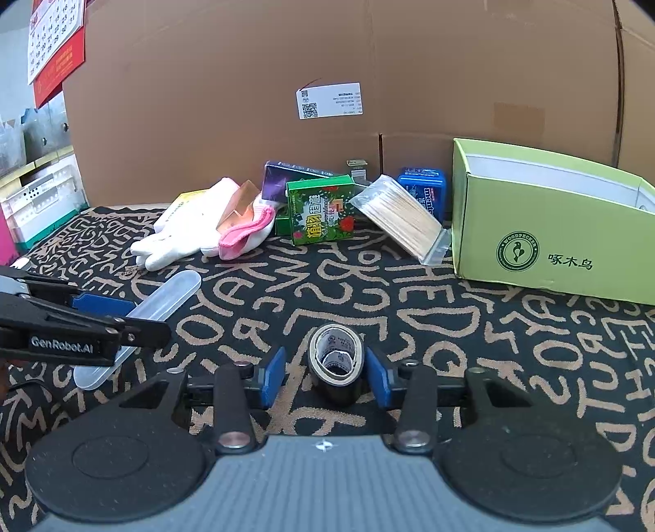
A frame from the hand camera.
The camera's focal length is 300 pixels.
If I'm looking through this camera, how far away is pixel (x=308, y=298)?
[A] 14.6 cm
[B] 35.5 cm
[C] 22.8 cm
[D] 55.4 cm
C
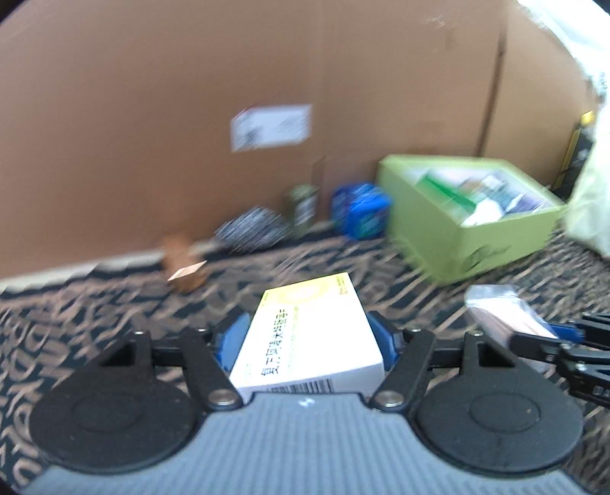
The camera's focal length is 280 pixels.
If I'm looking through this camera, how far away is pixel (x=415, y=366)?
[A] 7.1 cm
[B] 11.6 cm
A
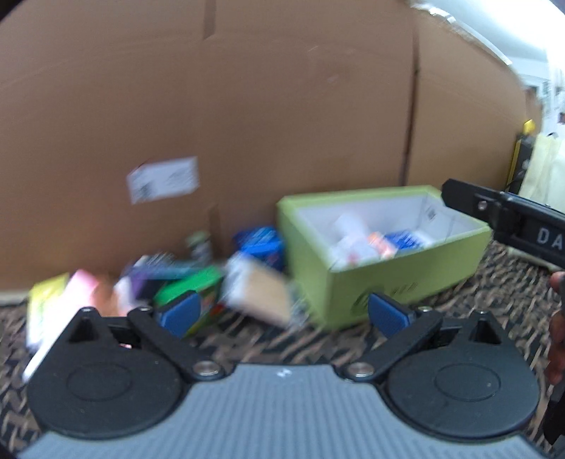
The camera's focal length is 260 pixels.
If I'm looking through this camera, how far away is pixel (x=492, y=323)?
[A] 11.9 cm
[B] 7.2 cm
B
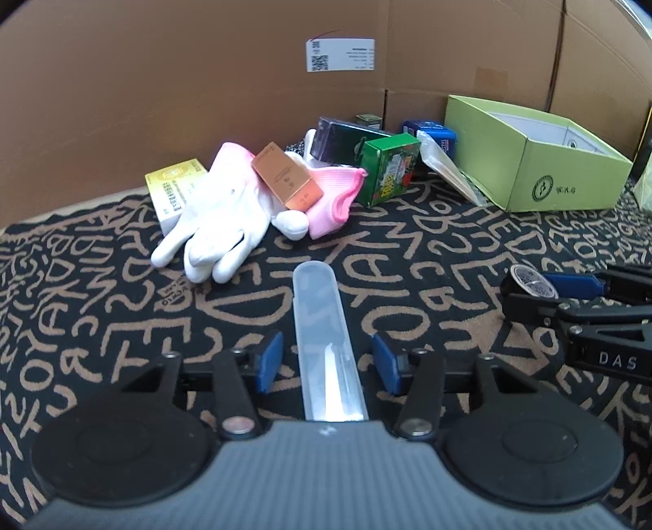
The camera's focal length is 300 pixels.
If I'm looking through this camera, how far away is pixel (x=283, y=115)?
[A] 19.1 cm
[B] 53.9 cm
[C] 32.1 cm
C
